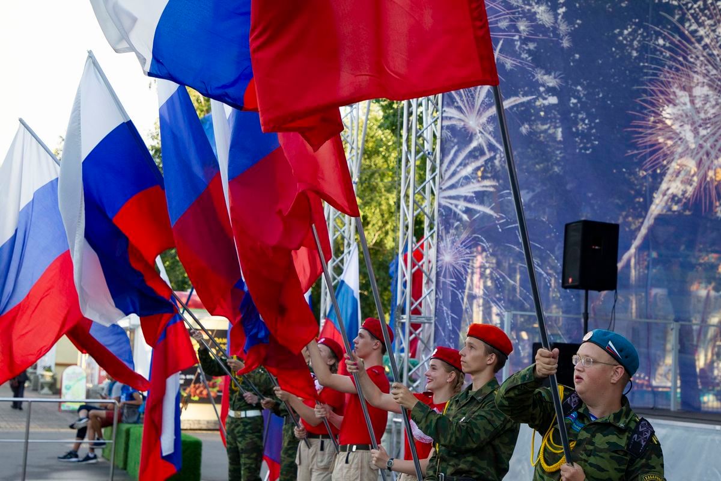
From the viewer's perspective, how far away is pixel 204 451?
1809 cm

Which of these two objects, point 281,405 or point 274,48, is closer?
point 274,48

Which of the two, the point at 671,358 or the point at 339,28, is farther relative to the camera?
the point at 671,358

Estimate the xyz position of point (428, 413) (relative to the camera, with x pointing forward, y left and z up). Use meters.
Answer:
(4.42, -0.34, -0.85)

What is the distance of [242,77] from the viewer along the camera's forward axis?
4672 mm

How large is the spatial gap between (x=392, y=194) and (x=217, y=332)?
1213 centimetres

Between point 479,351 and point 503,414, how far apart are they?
1.41ft

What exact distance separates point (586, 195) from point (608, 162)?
480mm

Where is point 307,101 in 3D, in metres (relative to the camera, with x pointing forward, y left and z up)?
(3.33, 0.19, 0.51)

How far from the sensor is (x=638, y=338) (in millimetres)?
10820

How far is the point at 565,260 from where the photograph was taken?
9305mm

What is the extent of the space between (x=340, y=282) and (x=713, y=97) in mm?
5322

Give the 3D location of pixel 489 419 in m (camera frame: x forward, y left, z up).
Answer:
(4.47, -0.64, -0.89)

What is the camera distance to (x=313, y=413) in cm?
773

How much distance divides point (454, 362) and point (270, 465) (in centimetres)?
584

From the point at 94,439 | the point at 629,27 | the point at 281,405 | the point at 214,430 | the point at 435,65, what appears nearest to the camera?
the point at 435,65

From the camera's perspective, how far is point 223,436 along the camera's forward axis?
36.0 feet

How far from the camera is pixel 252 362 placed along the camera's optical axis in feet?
22.3

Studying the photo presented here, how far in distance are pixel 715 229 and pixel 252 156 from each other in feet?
22.6

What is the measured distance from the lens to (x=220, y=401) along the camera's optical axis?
2061 centimetres

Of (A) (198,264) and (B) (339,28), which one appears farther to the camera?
(A) (198,264)

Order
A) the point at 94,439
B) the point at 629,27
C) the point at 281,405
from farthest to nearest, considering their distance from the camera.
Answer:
the point at 94,439, the point at 629,27, the point at 281,405

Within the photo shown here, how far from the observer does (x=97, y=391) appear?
23.2 meters
